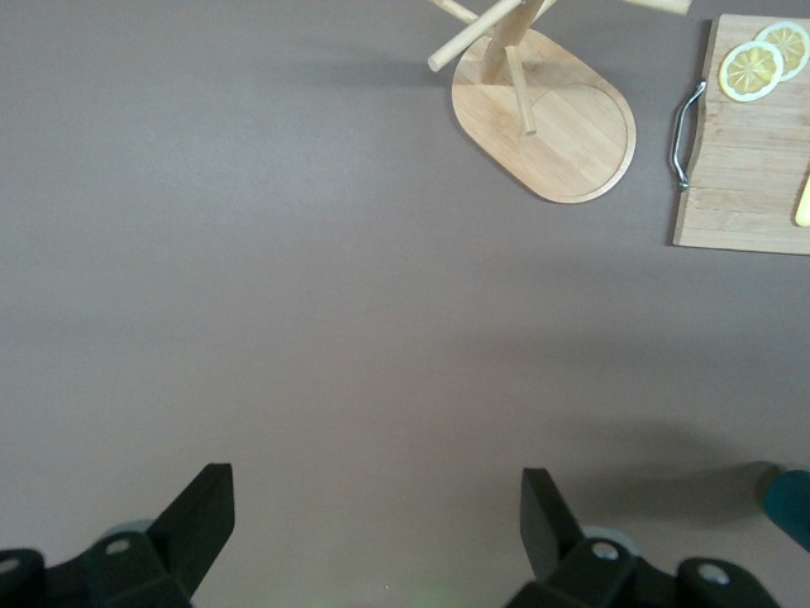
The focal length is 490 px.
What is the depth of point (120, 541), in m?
0.104
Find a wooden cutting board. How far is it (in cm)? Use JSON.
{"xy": [749, 165], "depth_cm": 53.2}
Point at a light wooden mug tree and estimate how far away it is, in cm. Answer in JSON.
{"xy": [544, 114], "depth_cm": 53.8}
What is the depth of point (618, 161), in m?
0.544
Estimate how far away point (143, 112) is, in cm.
55.6
